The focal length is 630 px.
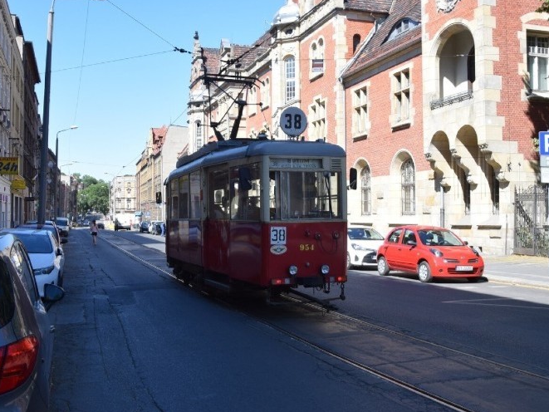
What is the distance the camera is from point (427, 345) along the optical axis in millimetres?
8277

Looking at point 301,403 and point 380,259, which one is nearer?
point 301,403

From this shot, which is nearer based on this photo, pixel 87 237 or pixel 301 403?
pixel 301 403

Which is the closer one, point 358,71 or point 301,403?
point 301,403

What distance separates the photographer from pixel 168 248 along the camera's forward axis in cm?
1720

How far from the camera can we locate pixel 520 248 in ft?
76.2

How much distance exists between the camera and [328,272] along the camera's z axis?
10707mm

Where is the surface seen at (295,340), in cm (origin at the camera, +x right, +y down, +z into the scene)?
(29, 186, 879)

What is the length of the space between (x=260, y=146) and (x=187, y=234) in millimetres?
4587

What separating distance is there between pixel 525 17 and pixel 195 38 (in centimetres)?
5453

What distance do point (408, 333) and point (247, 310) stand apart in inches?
139

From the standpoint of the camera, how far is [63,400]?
6.10m

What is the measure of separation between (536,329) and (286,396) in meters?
5.18

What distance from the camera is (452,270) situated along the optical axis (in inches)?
653

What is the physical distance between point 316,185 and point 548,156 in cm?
940

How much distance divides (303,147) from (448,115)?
16.3 metres

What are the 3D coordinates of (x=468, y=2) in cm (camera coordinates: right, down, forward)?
(750, -783, 2413)

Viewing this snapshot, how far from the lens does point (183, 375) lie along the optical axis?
22.6 feet

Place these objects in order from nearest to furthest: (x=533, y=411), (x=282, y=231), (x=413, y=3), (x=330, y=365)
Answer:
(x=533, y=411) → (x=330, y=365) → (x=282, y=231) → (x=413, y=3)

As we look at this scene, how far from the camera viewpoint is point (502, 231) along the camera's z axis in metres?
23.6

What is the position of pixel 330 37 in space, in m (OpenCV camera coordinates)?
(3.26, -9.70, 36.15)

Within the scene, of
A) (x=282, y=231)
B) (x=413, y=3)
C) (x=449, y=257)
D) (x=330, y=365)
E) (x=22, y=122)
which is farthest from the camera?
(x=22, y=122)

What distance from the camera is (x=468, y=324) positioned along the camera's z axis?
1000 centimetres
